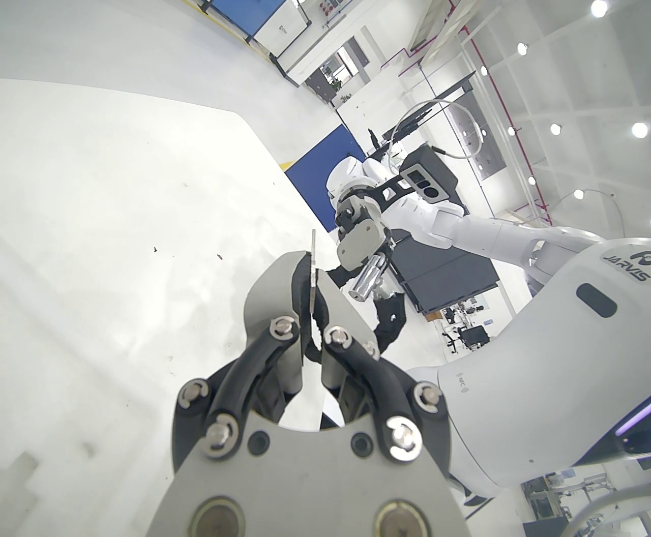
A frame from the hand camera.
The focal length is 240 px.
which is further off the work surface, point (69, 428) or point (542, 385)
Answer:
point (542, 385)
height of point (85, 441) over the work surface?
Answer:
approximately 0.000 m
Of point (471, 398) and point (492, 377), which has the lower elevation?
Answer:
point (471, 398)
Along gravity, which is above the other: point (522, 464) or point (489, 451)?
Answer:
point (522, 464)
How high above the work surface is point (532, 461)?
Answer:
approximately 0.243 m
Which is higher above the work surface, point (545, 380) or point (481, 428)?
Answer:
point (545, 380)
